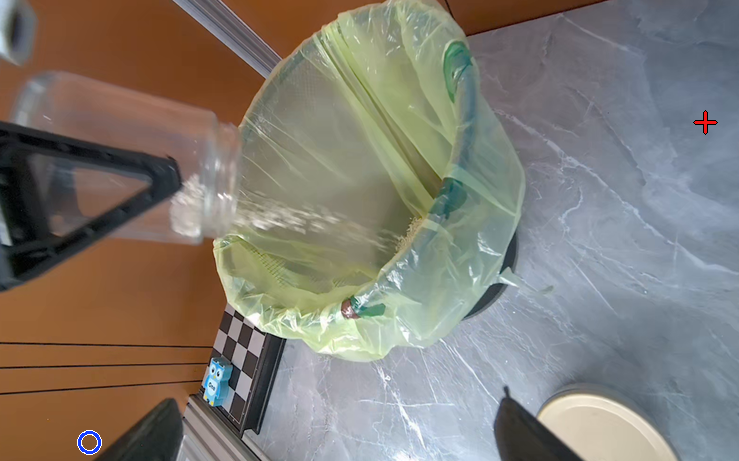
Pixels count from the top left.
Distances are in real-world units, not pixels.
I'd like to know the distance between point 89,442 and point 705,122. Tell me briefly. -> Roughly 97.3cm.
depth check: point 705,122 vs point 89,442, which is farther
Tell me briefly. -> That's point 89,442.
